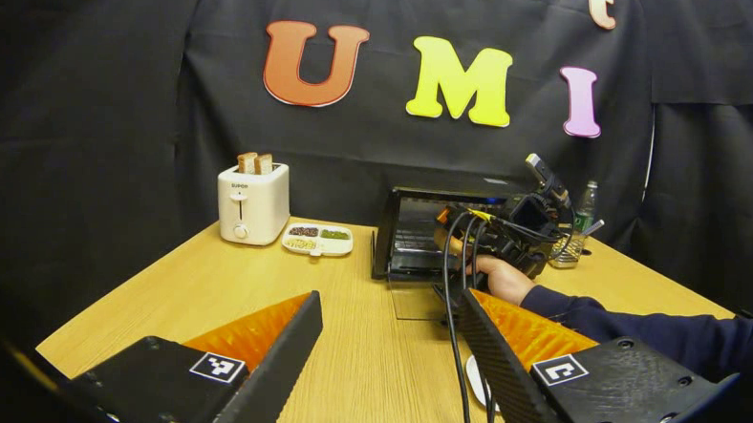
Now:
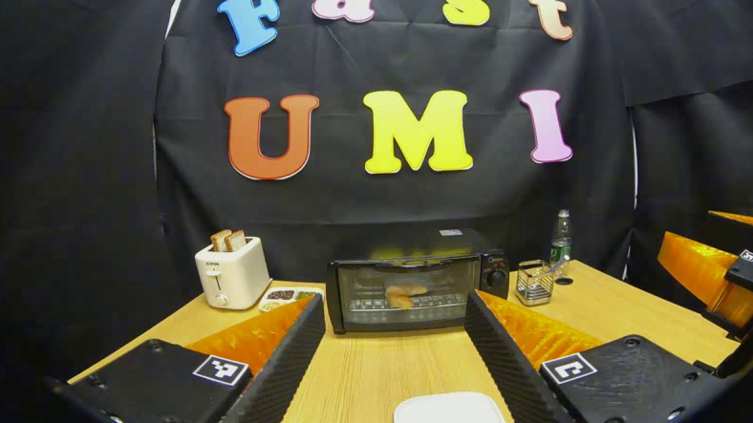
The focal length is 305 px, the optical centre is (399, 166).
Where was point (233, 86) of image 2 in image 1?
[279, 9]
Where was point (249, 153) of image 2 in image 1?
[287, 76]
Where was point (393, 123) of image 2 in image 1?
[440, 69]
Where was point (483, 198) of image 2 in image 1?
[512, 158]
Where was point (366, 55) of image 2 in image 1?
[422, 2]
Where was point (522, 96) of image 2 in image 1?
[562, 70]
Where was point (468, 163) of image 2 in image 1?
[505, 122]
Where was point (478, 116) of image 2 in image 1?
[520, 79]
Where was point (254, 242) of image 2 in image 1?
[282, 168]
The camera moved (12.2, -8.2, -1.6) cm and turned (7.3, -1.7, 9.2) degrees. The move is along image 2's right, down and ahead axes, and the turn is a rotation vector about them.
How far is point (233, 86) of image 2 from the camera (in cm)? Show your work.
Same point in image 1: (279, 9)
Lens distortion: too large to triangulate
Estimated depth: about 85.0 cm
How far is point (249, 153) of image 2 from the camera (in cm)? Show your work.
Same point in image 1: (287, 76)
Lens distortion: too large to triangulate
Estimated depth: about 84.3 cm
